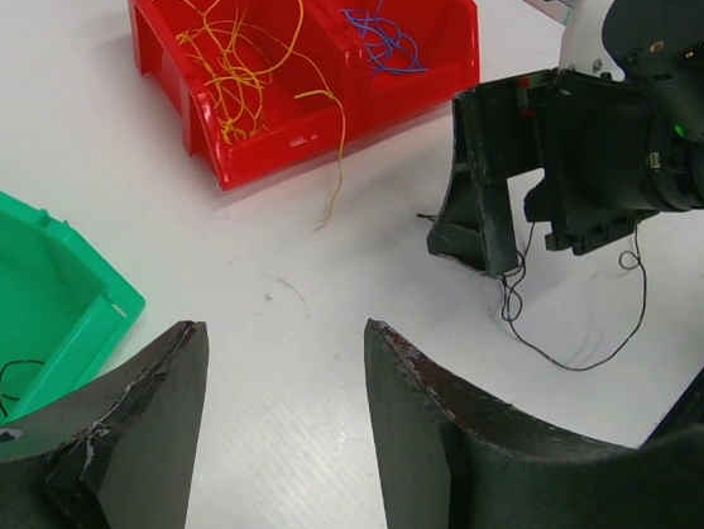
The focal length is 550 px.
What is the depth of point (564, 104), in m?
0.273
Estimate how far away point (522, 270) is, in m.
0.417
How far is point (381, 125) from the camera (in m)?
0.430
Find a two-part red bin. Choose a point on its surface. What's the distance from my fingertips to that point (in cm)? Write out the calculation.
Where the fingertips would meet: pixel (284, 334), depth ≈ 14.9 cm
Two-part red bin: pixel (430, 8), depth ≈ 45.6 cm
Forward = object depth - fingertip depth = 45.6 - 14.9 = 30.7 cm
Right of the fingertips ≈ 11.9 cm
Down from the fingertips ≈ -23.4 cm
Distance = sqrt(forward^2 + right^2 + down^2) = sqrt(30.7^2 + 11.9^2 + (-23.4)^2) = 40.4 cm
